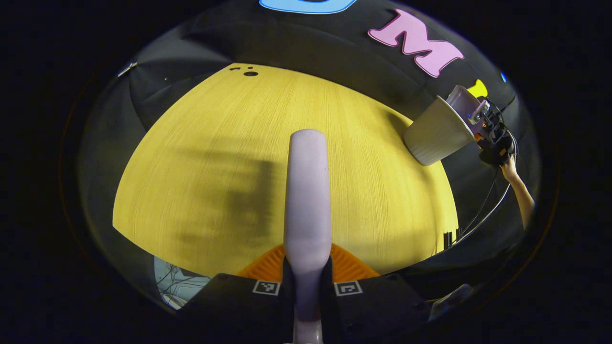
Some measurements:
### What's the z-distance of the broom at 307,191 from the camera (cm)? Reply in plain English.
The estimated depth of the broom at 307,191 from the camera is 11.9 cm.

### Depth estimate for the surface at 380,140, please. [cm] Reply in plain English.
Looking through the camera, the surface at 380,140 is about 40.8 cm away.

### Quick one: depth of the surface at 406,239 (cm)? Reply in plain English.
From the lens, the surface at 406,239 is about 27.6 cm away.

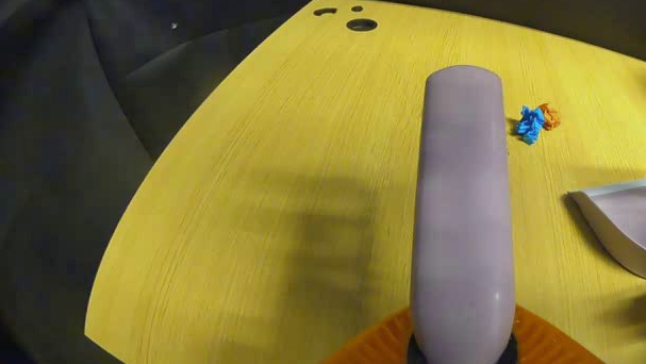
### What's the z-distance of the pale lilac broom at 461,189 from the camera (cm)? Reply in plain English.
The estimated depth of the pale lilac broom at 461,189 from the camera is 11.2 cm.

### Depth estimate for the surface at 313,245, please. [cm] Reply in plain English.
Looking through the camera, the surface at 313,245 is about 29.8 cm away.

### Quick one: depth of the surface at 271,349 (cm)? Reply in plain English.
From the lens, the surface at 271,349 is about 24.3 cm away.

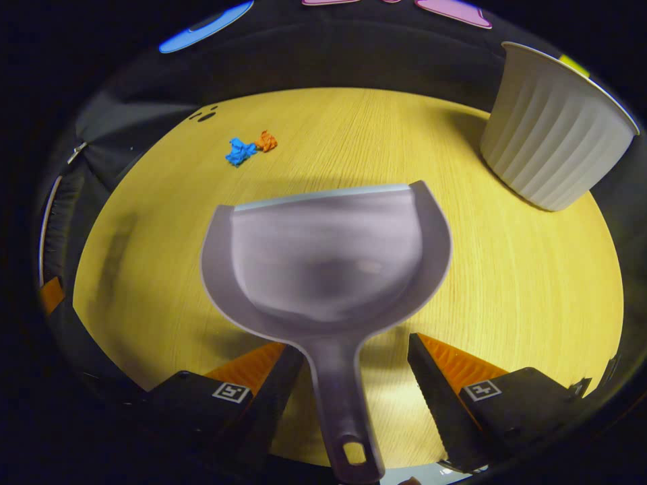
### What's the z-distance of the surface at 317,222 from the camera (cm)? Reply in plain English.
The estimated depth of the surface at 317,222 from the camera is 18.7 cm.

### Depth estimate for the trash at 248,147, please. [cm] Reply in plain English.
Looking through the camera, the trash at 248,147 is about 27.6 cm away.

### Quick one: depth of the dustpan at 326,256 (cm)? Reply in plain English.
From the lens, the dustpan at 326,256 is about 17.7 cm away.

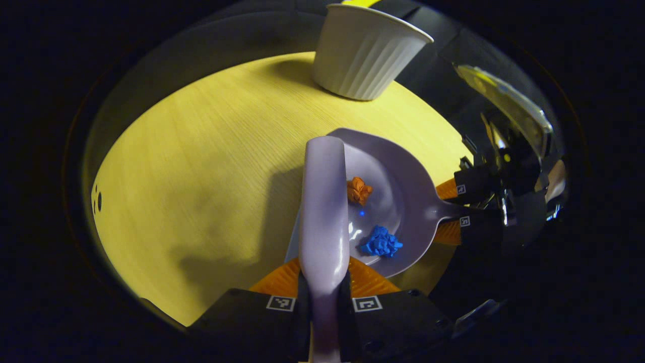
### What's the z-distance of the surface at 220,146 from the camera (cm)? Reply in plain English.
The estimated depth of the surface at 220,146 from the camera is 19.8 cm.

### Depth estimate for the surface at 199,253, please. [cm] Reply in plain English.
Looking through the camera, the surface at 199,253 is about 14.2 cm away.

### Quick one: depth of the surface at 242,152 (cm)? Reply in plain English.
From the lens, the surface at 242,152 is about 20.4 cm away.

